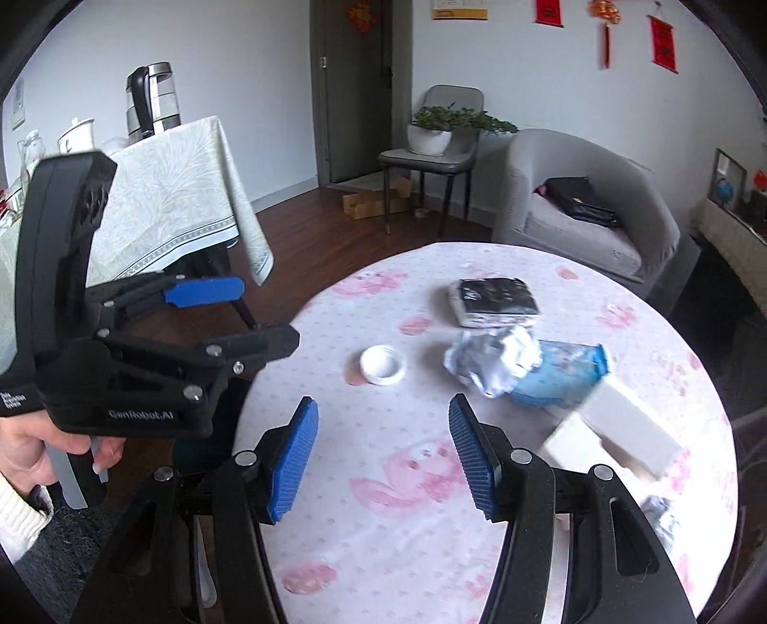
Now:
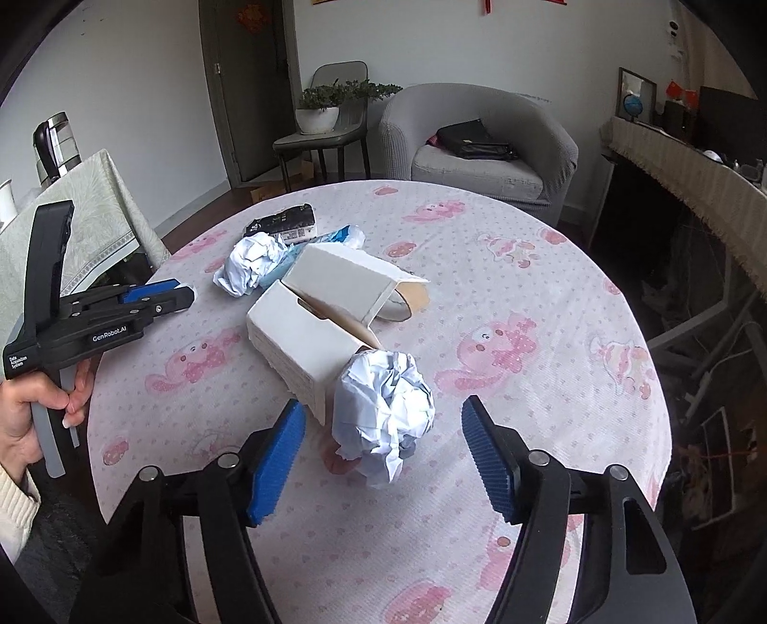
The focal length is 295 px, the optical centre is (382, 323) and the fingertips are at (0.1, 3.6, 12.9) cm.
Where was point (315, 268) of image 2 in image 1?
[618, 415]
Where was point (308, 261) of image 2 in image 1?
[609, 403]
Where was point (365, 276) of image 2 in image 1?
[661, 438]
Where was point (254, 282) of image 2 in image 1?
[511, 388]
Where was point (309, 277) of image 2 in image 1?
[613, 423]
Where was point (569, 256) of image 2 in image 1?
[703, 384]
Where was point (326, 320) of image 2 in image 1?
[627, 468]
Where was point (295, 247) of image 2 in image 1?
[544, 351]
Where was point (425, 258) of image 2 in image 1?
[627, 378]
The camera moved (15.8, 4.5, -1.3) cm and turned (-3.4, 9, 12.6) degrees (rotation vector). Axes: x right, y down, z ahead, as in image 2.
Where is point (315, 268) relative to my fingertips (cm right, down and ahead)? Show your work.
Match in image 1: (618, 415)
Lens distortion: too large to triangulate
Estimated depth ≈ 15.9 cm
Right of the camera ≈ -3.7 cm
Down from the camera ≈ -3.1 cm
From the fingertips = (right, down, depth) - fingertips = (-3.7, -3.1, 15.9) - (0.1, 3.6, 12.9) = (-3.8, -6.7, 3.0) cm
Would closing now pinch that exact spot? no
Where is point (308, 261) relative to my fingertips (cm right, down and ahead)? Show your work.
Match in image 1: (609, 403)
Lens distortion: too large to triangulate
Estimated depth ≈ 16.4 cm
Right of the camera ≈ -4.3 cm
Down from the camera ≈ -3.6 cm
From the fingertips = (right, down, depth) - fingertips = (-4.3, -3.6, 16.4) - (0.1, 3.6, 12.9) = (-4.4, -7.2, 3.5) cm
Would closing now pinch that exact spot? no
